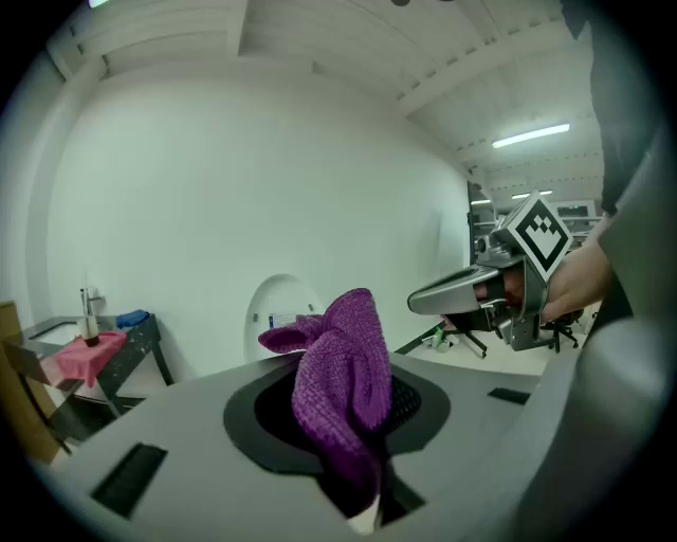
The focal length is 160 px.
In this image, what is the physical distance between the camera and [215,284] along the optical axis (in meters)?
0.650

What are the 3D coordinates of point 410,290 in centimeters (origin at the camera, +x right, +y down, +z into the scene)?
(65.7, 18.7, 139.2)

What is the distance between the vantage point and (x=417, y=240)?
4.658ft

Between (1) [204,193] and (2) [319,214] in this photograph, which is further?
(2) [319,214]

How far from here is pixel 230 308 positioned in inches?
27.00

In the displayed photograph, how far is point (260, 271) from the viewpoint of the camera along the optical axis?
29.70 inches

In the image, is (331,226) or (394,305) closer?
(331,226)

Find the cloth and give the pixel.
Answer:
[344, 380]

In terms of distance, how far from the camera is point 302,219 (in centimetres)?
85.2

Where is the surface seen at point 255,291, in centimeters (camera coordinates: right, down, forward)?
(-41.9, 10.7, 73.8)

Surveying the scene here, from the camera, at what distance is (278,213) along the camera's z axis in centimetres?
78.6

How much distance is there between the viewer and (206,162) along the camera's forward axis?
0.573m

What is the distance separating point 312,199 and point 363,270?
0.564 metres

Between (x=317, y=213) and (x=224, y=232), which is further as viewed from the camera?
(x=317, y=213)

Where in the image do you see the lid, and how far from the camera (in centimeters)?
(278,308), 71.0 centimeters

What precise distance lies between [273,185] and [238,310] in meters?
0.673

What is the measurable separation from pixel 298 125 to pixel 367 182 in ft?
2.011

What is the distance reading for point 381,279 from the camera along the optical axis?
118.2 centimetres

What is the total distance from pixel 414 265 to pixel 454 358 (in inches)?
40.41
